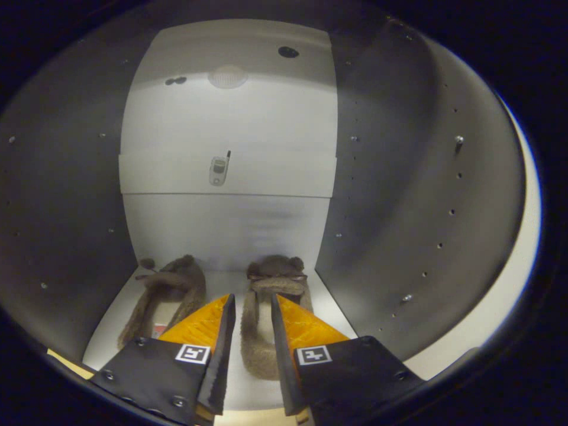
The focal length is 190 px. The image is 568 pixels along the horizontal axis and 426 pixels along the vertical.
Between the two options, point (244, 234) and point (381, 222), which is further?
point (244, 234)

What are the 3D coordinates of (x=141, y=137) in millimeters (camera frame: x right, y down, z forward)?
(-212, -137, 215)

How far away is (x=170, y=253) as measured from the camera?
0.936 ft

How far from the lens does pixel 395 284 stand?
0.518 ft

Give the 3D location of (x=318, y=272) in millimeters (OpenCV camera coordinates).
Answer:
(65, 125, 341)

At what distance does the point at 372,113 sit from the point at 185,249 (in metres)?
0.361

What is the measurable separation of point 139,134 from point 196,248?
23.6cm

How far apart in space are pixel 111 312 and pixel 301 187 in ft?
1.169

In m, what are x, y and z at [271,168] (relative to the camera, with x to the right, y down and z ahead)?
(-0.017, -0.074, 0.278)

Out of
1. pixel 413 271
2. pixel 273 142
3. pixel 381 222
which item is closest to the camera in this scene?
pixel 413 271

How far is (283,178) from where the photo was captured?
28.6cm

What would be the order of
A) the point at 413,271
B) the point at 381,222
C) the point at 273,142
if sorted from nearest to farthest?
1. the point at 413,271
2. the point at 381,222
3. the point at 273,142

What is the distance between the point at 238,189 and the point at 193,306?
0.191 m

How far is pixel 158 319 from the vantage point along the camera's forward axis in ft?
0.506

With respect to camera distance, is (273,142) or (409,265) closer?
(409,265)

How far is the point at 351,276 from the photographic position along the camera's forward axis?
0.786 feet

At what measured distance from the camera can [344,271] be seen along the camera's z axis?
25.7 cm

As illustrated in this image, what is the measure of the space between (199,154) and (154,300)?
0.235 meters

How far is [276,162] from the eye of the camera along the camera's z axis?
0.906ft

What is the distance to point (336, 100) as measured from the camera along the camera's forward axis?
10.47 inches

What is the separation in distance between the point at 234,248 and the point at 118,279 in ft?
0.681

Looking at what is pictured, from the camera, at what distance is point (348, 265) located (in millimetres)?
251
